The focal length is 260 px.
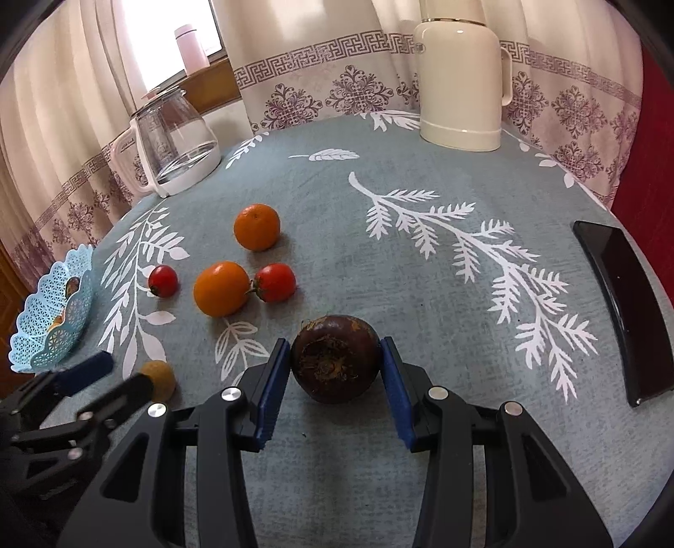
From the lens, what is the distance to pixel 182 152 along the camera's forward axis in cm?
41.3

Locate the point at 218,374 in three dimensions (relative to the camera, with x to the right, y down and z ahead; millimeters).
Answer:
(-72, 60, 143)

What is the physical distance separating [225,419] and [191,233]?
0.260 m

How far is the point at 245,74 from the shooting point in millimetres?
384

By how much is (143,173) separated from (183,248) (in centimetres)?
51.2

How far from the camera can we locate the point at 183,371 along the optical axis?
0.487ft

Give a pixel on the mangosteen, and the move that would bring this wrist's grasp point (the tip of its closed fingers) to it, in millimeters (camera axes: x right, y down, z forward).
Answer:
(336, 363), offset (0, 0, -22)

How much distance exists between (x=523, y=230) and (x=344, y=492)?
0.713 ft

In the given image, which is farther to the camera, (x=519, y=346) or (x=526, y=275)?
(x=526, y=275)

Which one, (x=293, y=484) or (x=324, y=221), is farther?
(x=324, y=221)

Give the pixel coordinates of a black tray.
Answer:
[624, 304]

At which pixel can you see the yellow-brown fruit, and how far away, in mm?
[162,380], 129 mm

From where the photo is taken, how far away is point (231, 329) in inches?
6.53

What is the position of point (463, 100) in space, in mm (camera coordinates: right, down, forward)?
(161, -221, 238)

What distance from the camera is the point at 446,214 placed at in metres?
0.197

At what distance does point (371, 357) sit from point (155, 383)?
0.438 feet

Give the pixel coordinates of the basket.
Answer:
(55,325)

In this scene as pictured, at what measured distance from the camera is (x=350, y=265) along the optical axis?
18.0cm

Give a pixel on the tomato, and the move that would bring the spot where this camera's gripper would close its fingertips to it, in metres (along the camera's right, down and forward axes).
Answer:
(275, 283), offset (-0.039, -0.033, 0.033)

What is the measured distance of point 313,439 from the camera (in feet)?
0.358

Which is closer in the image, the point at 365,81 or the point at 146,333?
the point at 146,333

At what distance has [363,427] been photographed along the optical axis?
109mm
